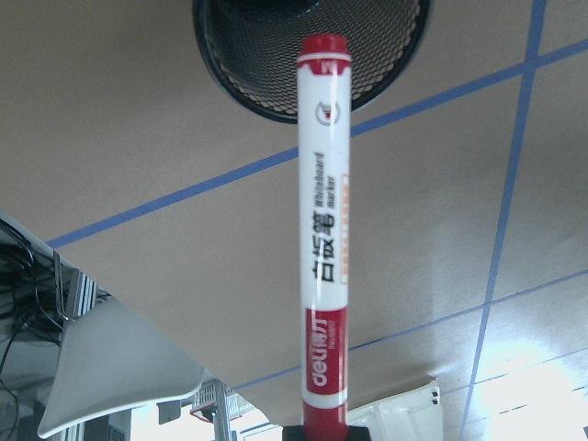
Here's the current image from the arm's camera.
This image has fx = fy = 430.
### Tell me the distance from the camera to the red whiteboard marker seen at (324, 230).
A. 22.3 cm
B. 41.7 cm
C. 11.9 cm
C. 11.9 cm

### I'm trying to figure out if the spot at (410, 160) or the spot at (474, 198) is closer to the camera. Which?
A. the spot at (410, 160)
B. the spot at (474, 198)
A. the spot at (410, 160)

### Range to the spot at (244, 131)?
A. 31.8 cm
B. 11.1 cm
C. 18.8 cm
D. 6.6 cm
A. 31.8 cm

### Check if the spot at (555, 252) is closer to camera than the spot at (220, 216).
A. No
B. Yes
A. No

